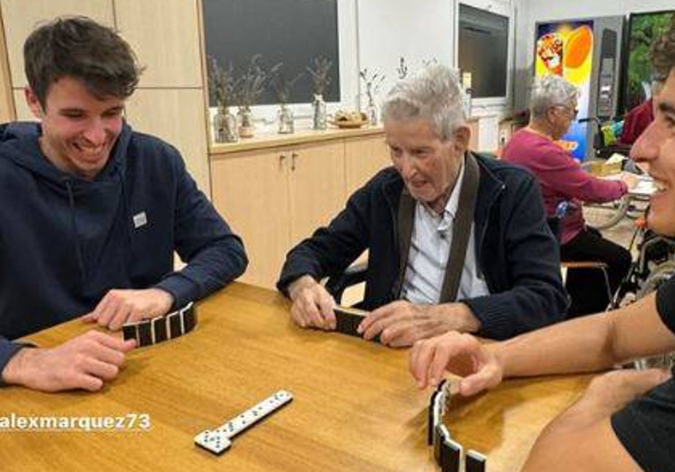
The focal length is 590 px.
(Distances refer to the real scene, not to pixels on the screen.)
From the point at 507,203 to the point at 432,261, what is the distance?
280 mm

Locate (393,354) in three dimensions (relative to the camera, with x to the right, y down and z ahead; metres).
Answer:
(0.11, 0.24, 1.16)

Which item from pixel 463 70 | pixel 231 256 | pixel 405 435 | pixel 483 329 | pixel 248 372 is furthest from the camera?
pixel 463 70

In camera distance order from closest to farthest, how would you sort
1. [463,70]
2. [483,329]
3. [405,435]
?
[405,435], [483,329], [463,70]

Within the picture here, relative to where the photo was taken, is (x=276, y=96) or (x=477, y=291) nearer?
(x=477, y=291)

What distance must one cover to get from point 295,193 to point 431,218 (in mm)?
2252

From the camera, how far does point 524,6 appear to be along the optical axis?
8037 mm

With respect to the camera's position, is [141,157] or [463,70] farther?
[463,70]

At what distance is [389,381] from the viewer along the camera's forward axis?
1054mm

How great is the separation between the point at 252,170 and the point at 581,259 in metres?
1.91

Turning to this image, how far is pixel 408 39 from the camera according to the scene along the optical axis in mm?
5648

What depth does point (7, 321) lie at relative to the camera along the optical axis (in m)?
1.54

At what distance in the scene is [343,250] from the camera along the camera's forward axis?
1.87 meters

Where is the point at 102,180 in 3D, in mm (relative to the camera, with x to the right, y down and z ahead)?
(-627, -147, 1603)

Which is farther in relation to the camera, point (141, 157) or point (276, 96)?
point (276, 96)

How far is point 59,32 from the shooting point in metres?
1.41

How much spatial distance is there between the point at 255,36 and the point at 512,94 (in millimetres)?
5042

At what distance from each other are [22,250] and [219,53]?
8.82ft

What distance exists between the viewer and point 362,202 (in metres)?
1.86

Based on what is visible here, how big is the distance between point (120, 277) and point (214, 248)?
0.27 m

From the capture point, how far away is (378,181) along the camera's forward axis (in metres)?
1.81

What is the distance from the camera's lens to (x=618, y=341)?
107 cm

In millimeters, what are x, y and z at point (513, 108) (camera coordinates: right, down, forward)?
(2444, -1770, 8194)
